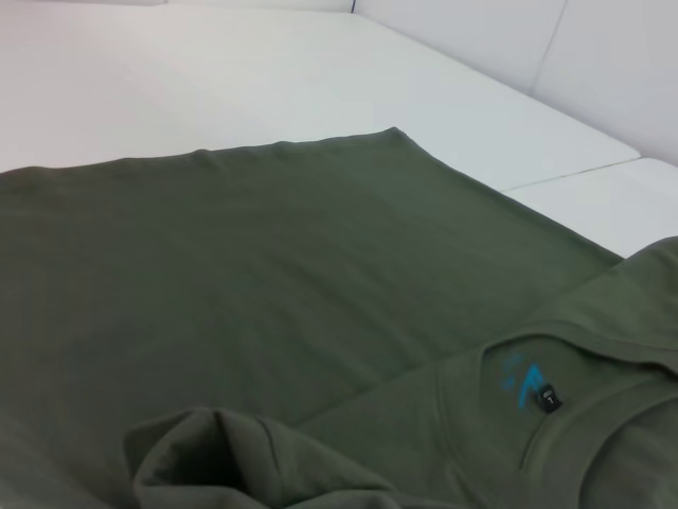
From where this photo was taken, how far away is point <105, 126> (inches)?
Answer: Its depth is about 21.8 in.
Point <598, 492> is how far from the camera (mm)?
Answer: It's about 326 mm away.
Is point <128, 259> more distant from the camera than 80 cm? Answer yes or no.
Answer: No.
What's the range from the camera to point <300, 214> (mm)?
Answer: 497 mm or so.
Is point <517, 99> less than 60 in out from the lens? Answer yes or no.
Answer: Yes.
